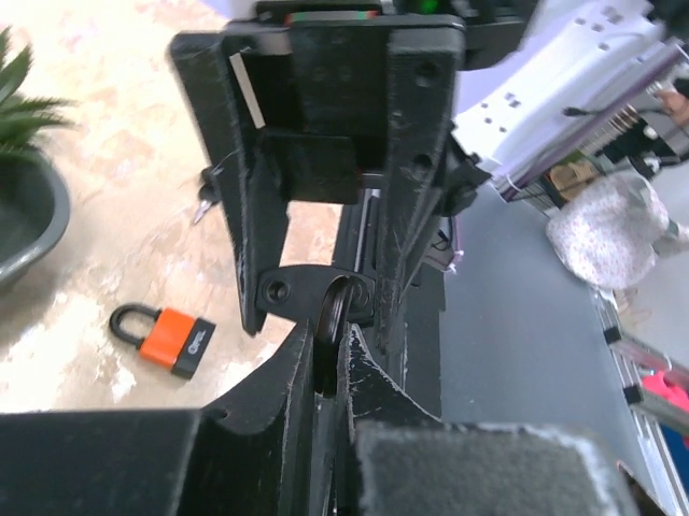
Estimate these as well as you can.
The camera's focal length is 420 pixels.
Question: At which pixel can you see an orange padlock, and how far away, in millimeters?
Answer: <167, 335>, 307 mm

Question: Quick one: depth of the shackle? (in millimeters) A rough figure will do.
Answer: About 150 mm

